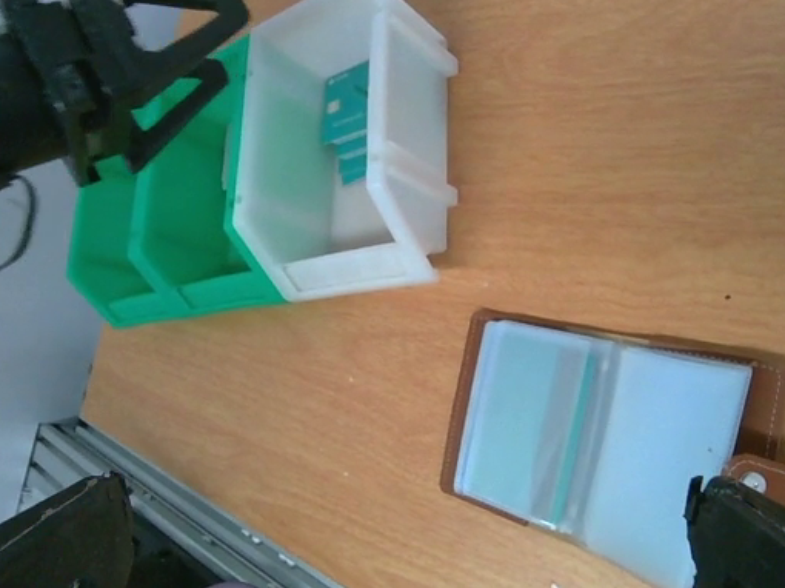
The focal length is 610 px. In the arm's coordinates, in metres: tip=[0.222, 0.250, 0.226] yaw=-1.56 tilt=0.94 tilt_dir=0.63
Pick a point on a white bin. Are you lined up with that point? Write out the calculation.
White bin: pixel (327, 237)
Where the gripper would land, going straight down: (722, 476)
Gap right in the picture ≈ -0.236 m
Gap up in the picture ≈ 0.160 m
Picture right, in the arm's axes = (cos(yaw), sin(yaw)) = (cos(-1.56), sin(-1.56)) = (0.011, -1.000)
Picture up, in the arm's axes = (-sin(yaw), cos(yaw)) = (1.000, 0.011)
Move = gap right * picture right + gap up * picture up = -0.236 * (0.011, -1.000) + 0.160 * (1.000, 0.011) = (0.157, 0.238) m
New position = tip + move = (0.222, 0.250) + (0.157, 0.238) = (0.379, 0.488) m
Length of the move = sqrt(0.157^2 + 0.238^2) = 0.285 m
Lined up (within 0.02 m)? 0.285 >= 0.02, so no
